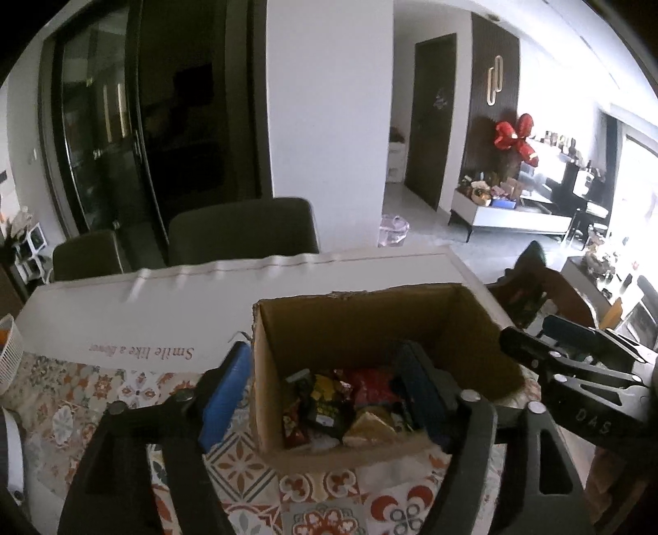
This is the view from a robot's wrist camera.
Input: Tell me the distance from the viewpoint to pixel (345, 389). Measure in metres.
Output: 0.284 m
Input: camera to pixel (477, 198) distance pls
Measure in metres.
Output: 1.824 m
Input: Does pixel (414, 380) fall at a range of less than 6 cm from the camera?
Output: No
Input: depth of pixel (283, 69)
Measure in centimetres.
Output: 82.6 cm
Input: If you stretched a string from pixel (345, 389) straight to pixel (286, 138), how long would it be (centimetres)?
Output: 112.4 cm
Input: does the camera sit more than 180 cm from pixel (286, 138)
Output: No
